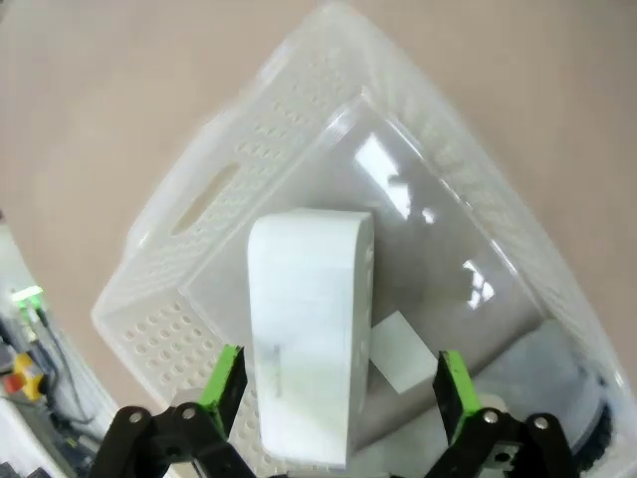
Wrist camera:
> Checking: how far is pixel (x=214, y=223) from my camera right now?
21.2 centimetres
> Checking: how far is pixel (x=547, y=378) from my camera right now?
14.9 centimetres
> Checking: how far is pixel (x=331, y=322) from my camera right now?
15.1 centimetres
